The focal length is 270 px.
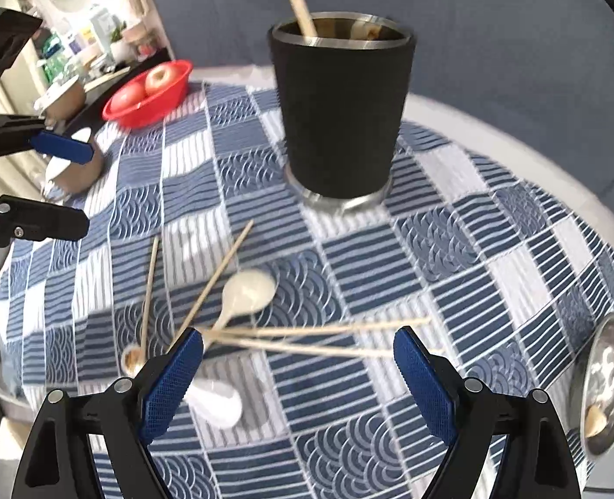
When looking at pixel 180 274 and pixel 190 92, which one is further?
pixel 190 92

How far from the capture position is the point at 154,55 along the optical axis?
1.361 feet

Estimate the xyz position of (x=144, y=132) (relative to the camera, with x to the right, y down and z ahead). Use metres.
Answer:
(-0.265, -0.197, 0.352)

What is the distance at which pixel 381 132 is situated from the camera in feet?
0.59

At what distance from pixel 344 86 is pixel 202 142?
0.786 feet

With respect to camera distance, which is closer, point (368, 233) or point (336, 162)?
point (336, 162)

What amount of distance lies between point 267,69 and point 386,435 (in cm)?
55.7

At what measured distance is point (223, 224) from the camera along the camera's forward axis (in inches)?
9.92

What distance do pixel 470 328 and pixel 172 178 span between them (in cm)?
35.4

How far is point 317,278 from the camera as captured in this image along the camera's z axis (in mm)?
223

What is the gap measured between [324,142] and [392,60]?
8.1 centimetres

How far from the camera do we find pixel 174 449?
15.5cm

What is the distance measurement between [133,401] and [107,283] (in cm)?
23.4

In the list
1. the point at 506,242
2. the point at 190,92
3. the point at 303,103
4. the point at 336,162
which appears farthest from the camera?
the point at 190,92

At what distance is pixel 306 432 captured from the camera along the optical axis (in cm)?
16.5

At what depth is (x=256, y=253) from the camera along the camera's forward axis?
23.6 centimetres

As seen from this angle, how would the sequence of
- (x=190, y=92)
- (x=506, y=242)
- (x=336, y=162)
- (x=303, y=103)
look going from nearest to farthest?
(x=303, y=103), (x=336, y=162), (x=506, y=242), (x=190, y=92)

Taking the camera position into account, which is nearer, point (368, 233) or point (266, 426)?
point (266, 426)

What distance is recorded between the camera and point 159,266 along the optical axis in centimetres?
23.5

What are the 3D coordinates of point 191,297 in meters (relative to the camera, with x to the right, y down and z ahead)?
(-0.101, 0.042, 0.219)

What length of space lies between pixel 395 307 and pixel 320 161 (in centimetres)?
13.2

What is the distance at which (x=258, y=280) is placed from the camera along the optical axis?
209 millimetres

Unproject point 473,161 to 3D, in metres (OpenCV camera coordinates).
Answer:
(0.212, -0.112, 0.278)
